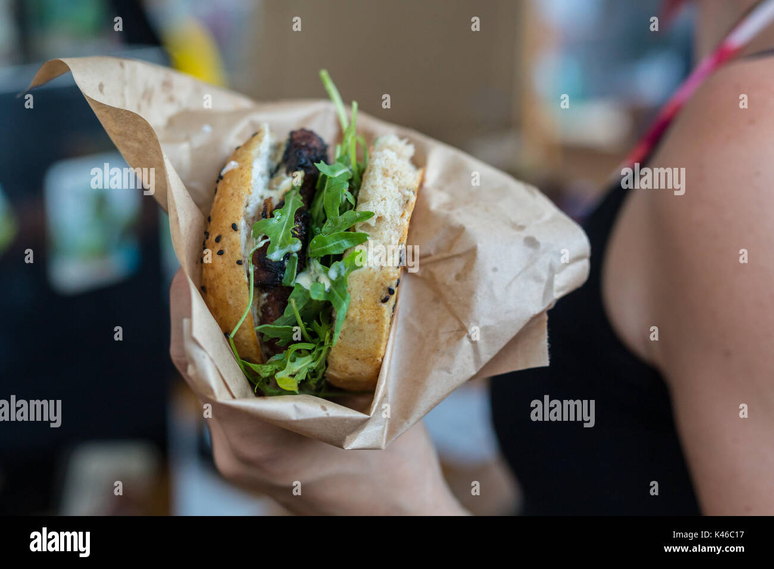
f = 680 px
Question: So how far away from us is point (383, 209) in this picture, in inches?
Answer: Approximately 10.6 inches.

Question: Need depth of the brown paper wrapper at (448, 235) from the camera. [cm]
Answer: I'd estimate 28.0 centimeters.

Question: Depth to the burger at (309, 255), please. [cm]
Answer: I'd estimate 27.3 centimeters.

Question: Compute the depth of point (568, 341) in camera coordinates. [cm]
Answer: Maybe 35.6 centimeters.

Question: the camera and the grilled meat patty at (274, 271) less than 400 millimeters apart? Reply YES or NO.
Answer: YES

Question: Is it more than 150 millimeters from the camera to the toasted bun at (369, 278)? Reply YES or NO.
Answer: YES

